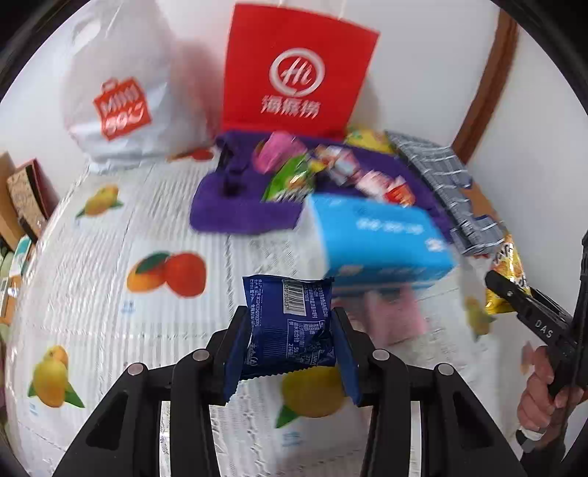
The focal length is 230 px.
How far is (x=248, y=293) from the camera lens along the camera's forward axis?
0.12 m

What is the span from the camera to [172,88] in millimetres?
222

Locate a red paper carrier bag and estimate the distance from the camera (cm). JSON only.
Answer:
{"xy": [294, 70], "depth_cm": 26.8}

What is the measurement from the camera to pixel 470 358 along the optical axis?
0.586ft

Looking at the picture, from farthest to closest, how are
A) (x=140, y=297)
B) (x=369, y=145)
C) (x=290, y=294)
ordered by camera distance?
1. (x=369, y=145)
2. (x=140, y=297)
3. (x=290, y=294)

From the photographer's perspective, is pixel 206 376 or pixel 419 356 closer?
pixel 206 376

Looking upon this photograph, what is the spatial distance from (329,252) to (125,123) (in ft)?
1.13

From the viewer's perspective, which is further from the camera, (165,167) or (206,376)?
(165,167)

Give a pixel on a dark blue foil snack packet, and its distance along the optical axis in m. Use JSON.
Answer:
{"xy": [290, 323], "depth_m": 0.113}

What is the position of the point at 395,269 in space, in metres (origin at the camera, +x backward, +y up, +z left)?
(-0.179, -0.013, -0.090)

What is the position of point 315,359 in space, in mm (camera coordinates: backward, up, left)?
(-111, -55, -13)

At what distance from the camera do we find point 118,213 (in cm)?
22.6

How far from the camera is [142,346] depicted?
0.15 m

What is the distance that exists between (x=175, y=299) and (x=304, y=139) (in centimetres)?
33.4

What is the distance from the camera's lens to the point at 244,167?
0.31 m

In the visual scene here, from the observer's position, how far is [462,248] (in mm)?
303

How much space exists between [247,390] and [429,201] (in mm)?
364

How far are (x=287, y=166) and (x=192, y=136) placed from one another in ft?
0.68

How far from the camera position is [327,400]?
146 millimetres

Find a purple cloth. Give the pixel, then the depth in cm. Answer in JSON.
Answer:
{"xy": [243, 213], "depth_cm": 22.0}

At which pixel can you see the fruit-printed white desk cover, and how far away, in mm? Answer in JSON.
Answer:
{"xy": [110, 294], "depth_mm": 165}
